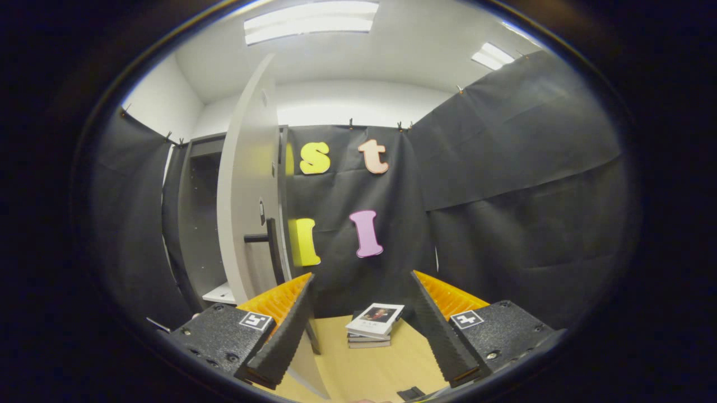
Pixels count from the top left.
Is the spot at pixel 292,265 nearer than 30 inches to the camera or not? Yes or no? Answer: yes
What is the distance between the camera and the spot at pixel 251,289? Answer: 5.4 inches
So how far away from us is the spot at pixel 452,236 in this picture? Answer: 30.9 inches
